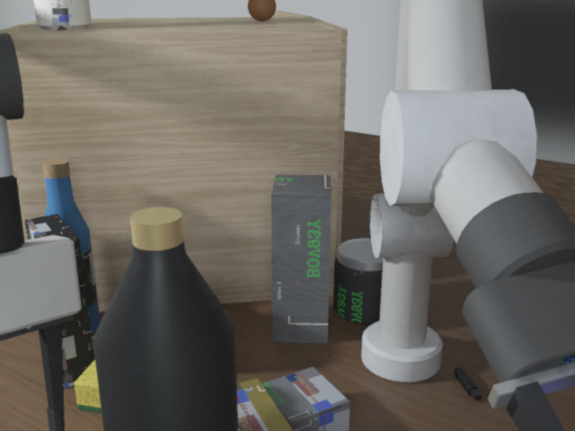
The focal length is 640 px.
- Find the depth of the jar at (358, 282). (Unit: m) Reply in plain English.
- The distance from the camera to the jar at (358, 282) is 0.841 m.
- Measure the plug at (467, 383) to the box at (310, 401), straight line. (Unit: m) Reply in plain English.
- The vector from the plug at (467, 383) to the box at (310, 401) has a length of 0.195 m.
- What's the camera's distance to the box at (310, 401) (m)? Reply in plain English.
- The camera sees the box at (310, 401) at a depth of 0.647 m.
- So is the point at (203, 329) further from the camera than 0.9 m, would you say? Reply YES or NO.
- NO
